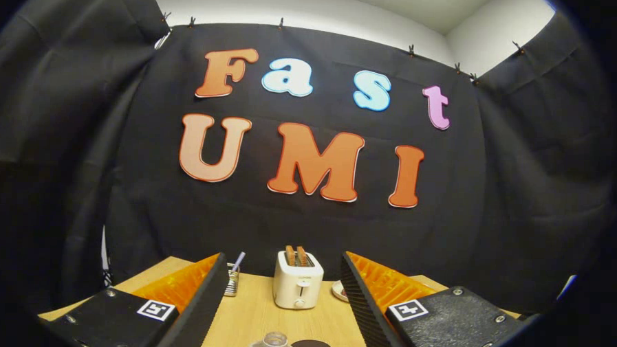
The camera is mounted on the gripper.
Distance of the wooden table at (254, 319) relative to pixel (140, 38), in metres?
1.400

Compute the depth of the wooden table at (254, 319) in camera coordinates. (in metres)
0.425

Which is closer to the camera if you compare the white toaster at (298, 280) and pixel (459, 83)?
white toaster at (298, 280)

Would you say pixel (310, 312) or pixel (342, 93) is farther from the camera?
pixel (342, 93)

